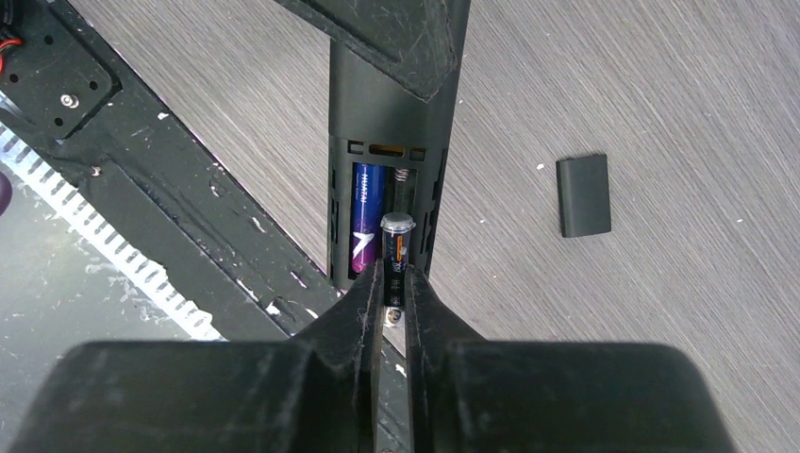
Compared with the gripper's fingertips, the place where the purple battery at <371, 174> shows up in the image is higher.
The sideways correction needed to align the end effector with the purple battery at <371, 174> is 0.7 cm to the left.
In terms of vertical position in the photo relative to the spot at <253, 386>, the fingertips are further up.
